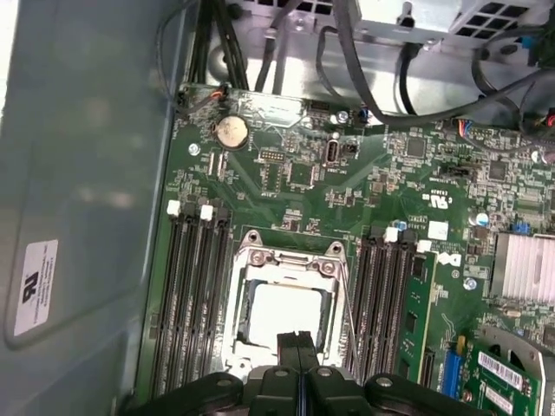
(1) How far away from the viewer does the surface at (362, 237) sit (centimeters)? Roughly is fine. Digits only.
Solution: 23
(2) In terms of depth, which comes first from the camera: the surface at (466, 165) or the surface at (499, 367)?
Solution: surface at (499, 367)
(3) Which one is more distant from the lens: the green motherboard at (363, 191) or the surface at (22, 153)?
Solution: green motherboard at (363, 191)
(4) Camera-to-surface at (196, 55) range (centimeters)? Roughly is fine. Digits only.
Solution: 24
(5) In this picture, how far from the camera is the surface at (524, 334) (centimeters)? Roughly is fine. Digits only.
Solution: 23
(6) Estimate the real-world distance between the surface at (466, 165) and the green motherboard at (363, 191). Give it in centimeters. Roughly is fine. Digits only.
Solution: 7
(7) distance camera the surface at (219, 61)
Give it in centimeters. Roughly is fine. Digits only.
Solution: 24
